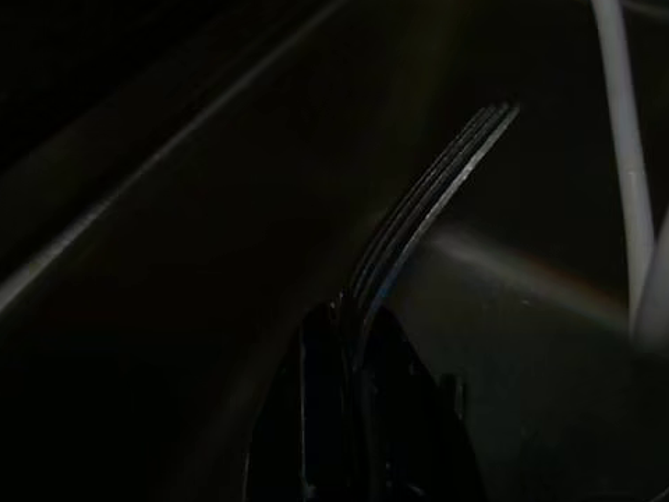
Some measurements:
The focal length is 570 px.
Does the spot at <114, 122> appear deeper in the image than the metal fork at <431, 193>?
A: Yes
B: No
A: Yes
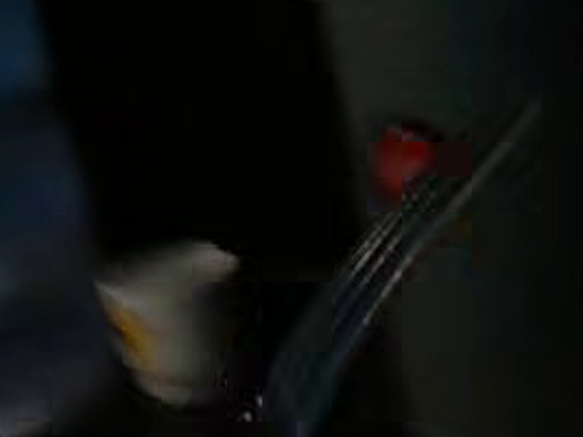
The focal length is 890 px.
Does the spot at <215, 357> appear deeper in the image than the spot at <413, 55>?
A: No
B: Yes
B: Yes
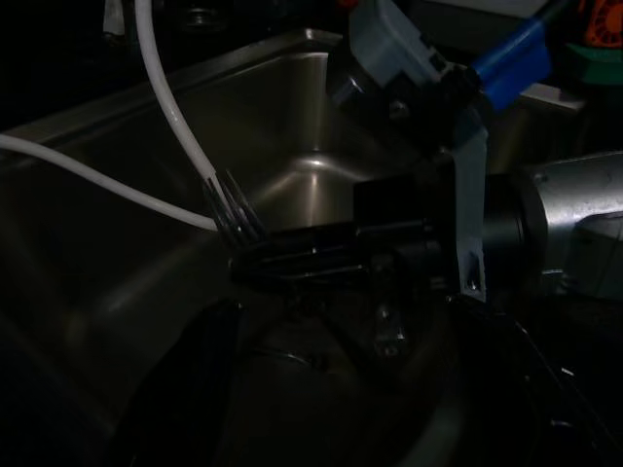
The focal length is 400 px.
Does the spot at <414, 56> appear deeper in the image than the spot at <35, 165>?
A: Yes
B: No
B: No
